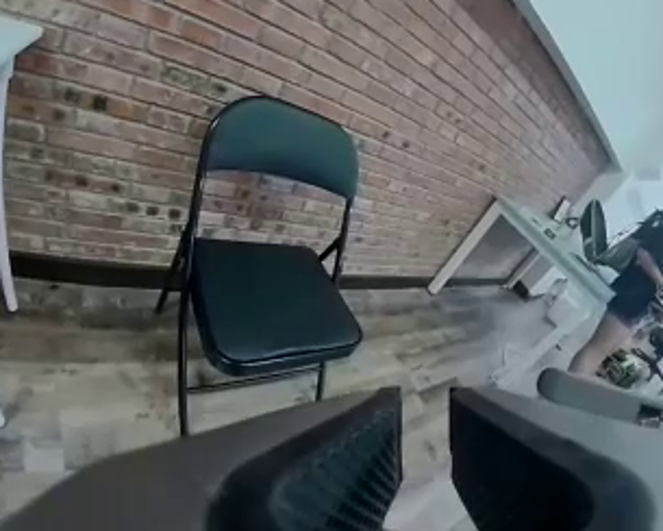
Question: Guess how far the chair near (268,303) is from the lens.
(A) 81.4 centimeters
(B) 120.6 centimeters
(C) 178.7 centimeters
Answer: A

Question: Give the depth of the surface at (296,301) relative to the camera.
(A) 191.9 centimeters
(B) 86.3 centimeters
(C) 128.7 centimeters
(D) 286.3 centimeters
Answer: B

Question: Which is nearer to the camera, would you say: the surface at (427,377) or the surface at (466,288)?
(A) the surface at (427,377)
(B) the surface at (466,288)
Answer: A

